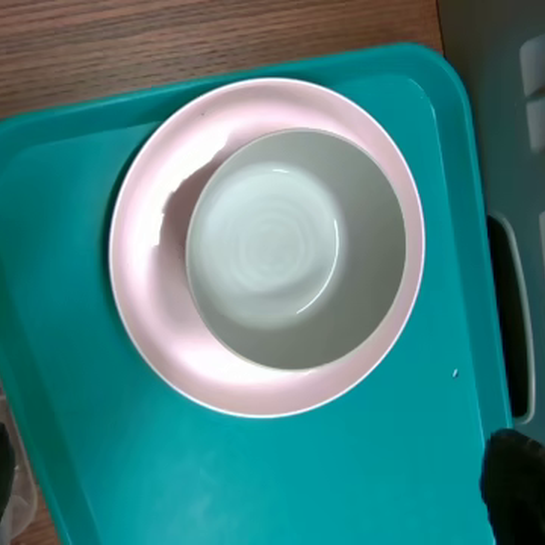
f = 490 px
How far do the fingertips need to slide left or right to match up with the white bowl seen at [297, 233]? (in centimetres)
right by 2.9
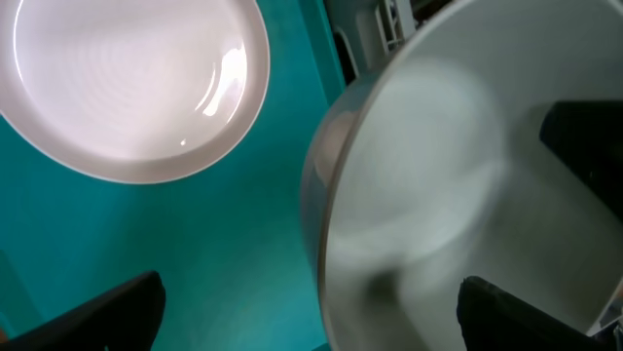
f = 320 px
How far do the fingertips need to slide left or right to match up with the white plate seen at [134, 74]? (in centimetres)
left by 13.5
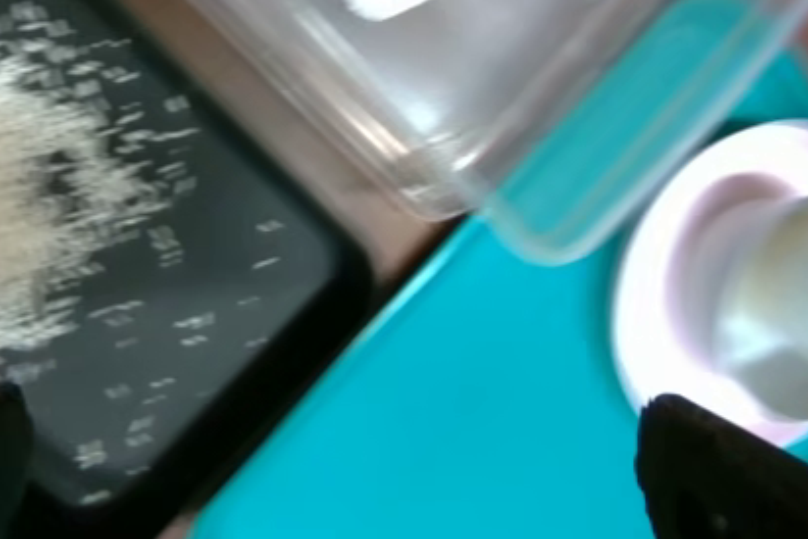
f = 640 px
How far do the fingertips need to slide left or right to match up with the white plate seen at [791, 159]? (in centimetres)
right by 24.9
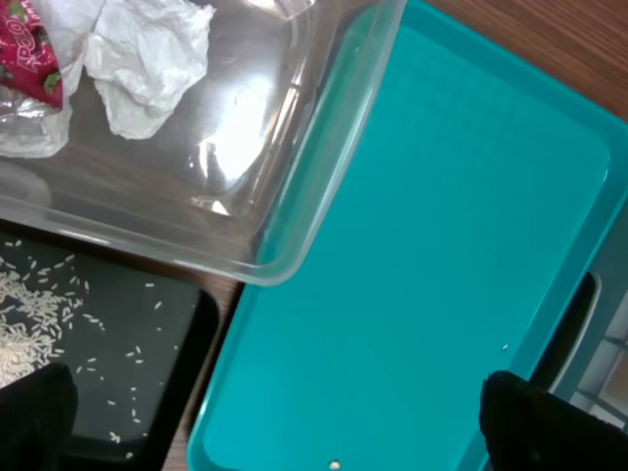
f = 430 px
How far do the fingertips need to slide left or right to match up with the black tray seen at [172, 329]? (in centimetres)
left by 8.1
